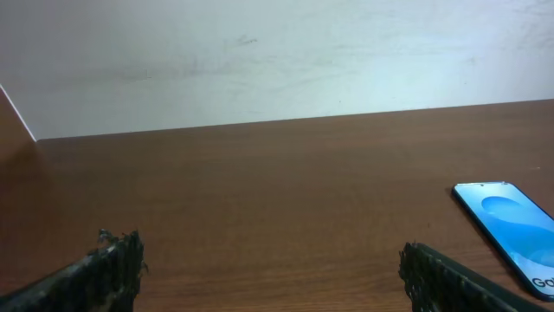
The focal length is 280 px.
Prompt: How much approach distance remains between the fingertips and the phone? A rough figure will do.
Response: Approximately 0.17 meters.

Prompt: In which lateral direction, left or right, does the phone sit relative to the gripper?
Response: Right.

